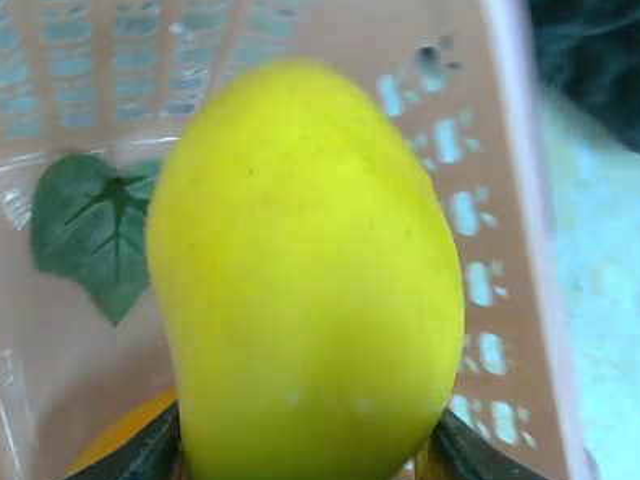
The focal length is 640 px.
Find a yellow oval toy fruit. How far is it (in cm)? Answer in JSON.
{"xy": [303, 261], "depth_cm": 10.9}
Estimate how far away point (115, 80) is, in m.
0.243
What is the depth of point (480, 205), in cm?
18.6
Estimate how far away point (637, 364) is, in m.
0.394
